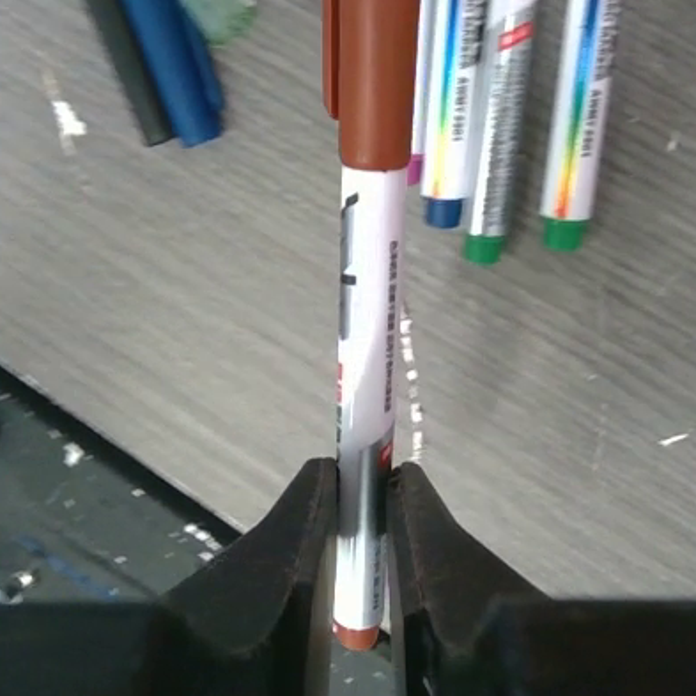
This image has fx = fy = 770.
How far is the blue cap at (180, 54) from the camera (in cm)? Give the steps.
Actual span ~ 1.6 cm
Endpoints: (147, 68), (206, 44)
Span in pixels = sqrt((206 - 147)**2 + (68 - 44)**2) = 64 px
Depth = focal length * actual span / span in pixels = 770 * 1.6 / 64 = 19.2 cm
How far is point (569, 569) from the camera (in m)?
0.220
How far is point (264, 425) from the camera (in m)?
0.242
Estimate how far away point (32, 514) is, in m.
0.305
